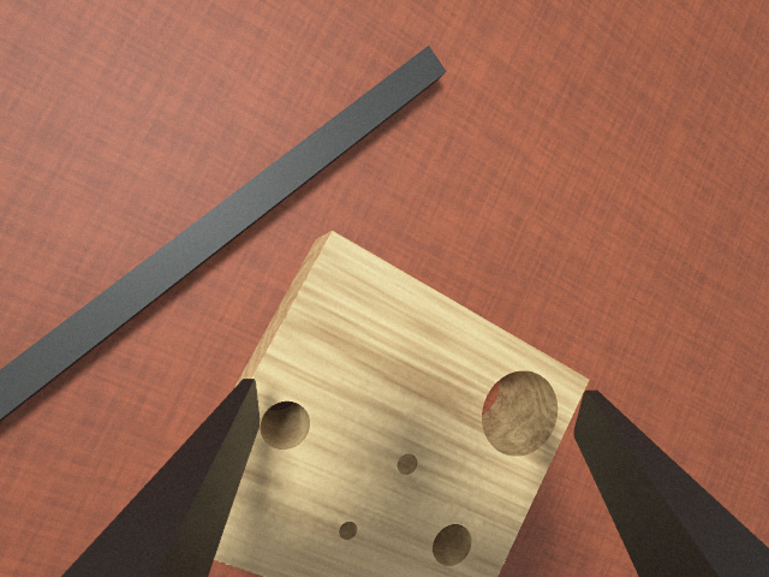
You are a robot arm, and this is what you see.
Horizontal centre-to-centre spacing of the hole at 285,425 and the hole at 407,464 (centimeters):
4.0
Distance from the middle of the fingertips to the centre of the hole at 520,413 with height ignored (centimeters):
4.8
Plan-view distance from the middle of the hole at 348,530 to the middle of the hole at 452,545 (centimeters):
3.6
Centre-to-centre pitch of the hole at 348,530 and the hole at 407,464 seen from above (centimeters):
2.6
